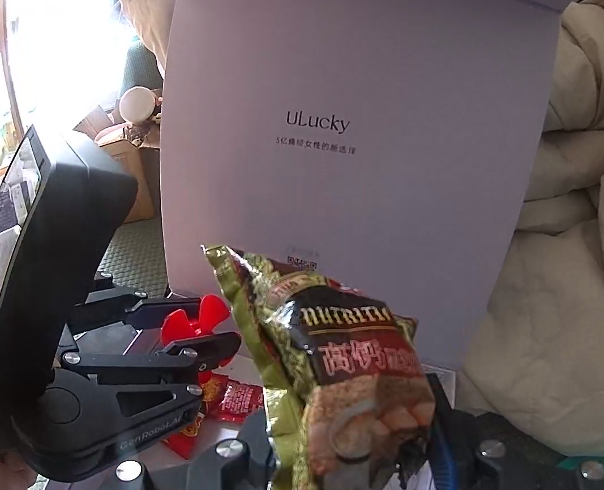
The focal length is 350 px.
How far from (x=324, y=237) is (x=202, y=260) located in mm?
93

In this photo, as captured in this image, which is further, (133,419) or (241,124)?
(241,124)

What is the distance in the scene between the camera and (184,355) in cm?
15.4

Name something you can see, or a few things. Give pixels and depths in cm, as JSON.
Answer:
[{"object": "green snack bag", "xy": [340, 387], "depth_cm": 7.0}]

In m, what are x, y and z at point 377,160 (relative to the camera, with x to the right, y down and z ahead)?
(0.037, -0.043, 0.170)

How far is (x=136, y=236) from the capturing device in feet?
1.338

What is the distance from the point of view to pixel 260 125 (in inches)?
7.32

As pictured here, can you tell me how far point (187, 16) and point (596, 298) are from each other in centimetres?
31.8

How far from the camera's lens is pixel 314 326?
0.262 feet

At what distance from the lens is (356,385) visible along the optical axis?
71 millimetres

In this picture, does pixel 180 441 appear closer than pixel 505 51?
No

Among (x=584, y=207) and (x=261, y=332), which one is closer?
(x=261, y=332)

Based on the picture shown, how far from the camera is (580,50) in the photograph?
15.9 cm

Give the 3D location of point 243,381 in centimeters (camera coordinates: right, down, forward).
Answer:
(-4.8, 10.4, 25.4)

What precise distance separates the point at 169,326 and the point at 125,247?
26.2cm

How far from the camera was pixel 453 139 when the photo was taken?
0.152 meters

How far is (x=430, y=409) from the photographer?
7.7 centimetres

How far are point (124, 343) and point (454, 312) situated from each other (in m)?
0.272
